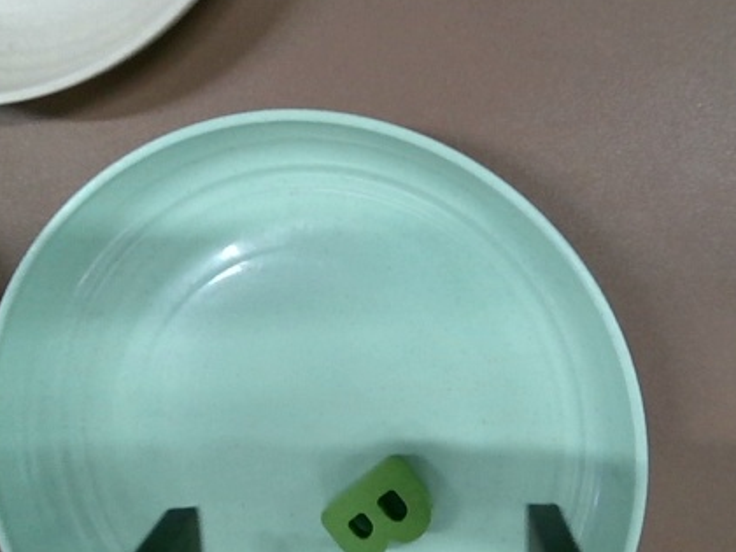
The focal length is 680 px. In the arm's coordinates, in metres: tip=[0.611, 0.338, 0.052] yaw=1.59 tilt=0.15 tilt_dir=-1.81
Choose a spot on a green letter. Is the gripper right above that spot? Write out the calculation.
Green letter: at (388, 507)
Going straight down, the gripper lands at: (393, 459)
Error right in the picture ≈ -0.002 m
Error up in the picture ≈ -0.016 m
Picture right, in the arm's axes = (cos(yaw), sin(yaw)) = (cos(1.59), sin(1.59)) = (-0.019, 1.000)
Picture up, in the arm's axes = (-sin(yaw), cos(yaw)) = (-1.000, -0.019)
Move = error right × picture right + error up × picture up = -0.002 × (-0.019, 1.000) + (-0.016) × (-1.000, -0.019) = (0.016, -0.002) m
New position = tip + move = (0.611, 0.338) + (0.016, -0.002) = (0.627, 0.336) m
Distance to move = √(0.016² + (-0.002)²) = 0.016 m
Lined up (within 0.02 m)? 0.016 < 0.02, so yes
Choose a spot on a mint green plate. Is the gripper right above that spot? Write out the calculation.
Mint green plate: at (286, 300)
Going straight down, the gripper lands at: (393, 459)
Error right in the picture ≈ -0.034 m
Error up in the picture ≈ 0.049 m
Picture right, in the arm's axes = (cos(yaw), sin(yaw)) = (cos(1.59), sin(1.59)) = (-0.019, 1.000)
Picture up, in the arm's axes = (-sin(yaw), cos(yaw)) = (-1.000, -0.019)
Move = error right × picture right + error up × picture up = -0.034 × (-0.019, 1.000) + 0.049 × (-1.000, -0.019) = (-0.048, -0.035) m
New position = tip + move = (0.611, 0.338) + (-0.048, -0.035) = (0.563, 0.303) m
Distance to move = √((-0.048)² + (-0.035)²) = 0.059 m
Lined up (within 0.02 m)? 0.059 ≥ 0.02, so no
